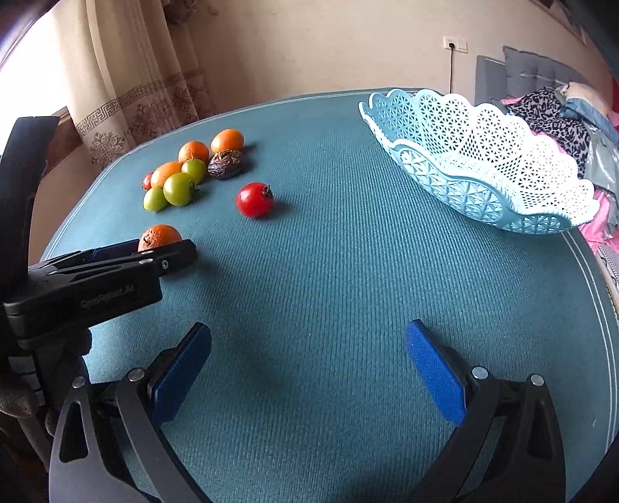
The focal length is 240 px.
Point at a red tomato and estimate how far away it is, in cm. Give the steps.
Location: (254, 199)
Endpoints: (238, 208), (271, 192)
Apparent size = sqrt((271 - 238)^2 + (208 - 192)^2) = 37 px
True size ≈ 2.7 cm
Distance from the camera = focal length * true size / apparent size = 240 * 2.7 / 37 = 17.5 cm
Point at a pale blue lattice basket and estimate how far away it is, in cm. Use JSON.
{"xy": [480, 159], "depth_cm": 18.8}
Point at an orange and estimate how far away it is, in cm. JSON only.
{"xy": [162, 235], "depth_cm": 14.4}
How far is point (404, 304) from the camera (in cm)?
11.7
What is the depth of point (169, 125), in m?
0.767
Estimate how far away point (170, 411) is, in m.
0.060
